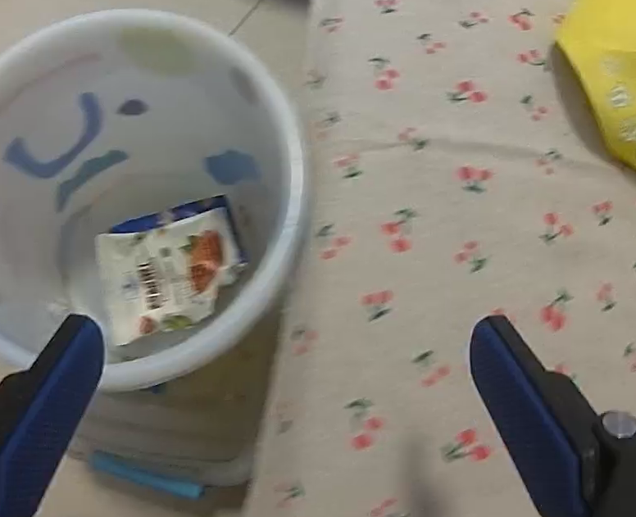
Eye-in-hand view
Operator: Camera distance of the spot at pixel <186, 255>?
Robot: 336 mm.
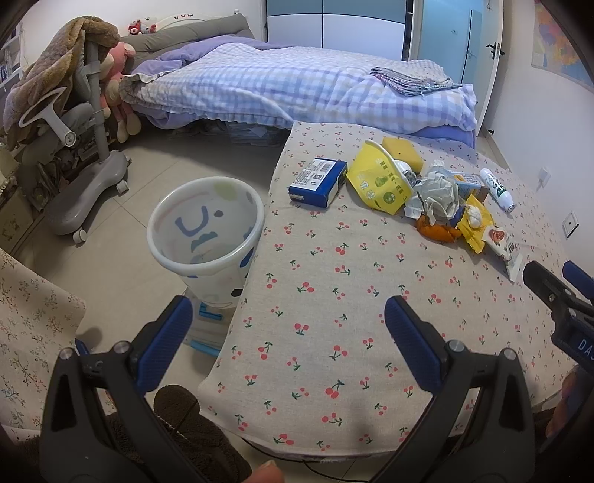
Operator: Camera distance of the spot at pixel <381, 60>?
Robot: 1071 mm.
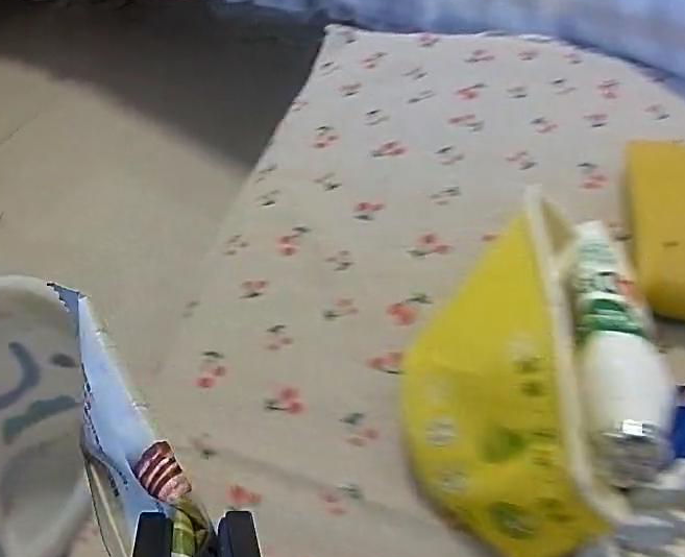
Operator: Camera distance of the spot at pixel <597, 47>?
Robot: 382 mm.
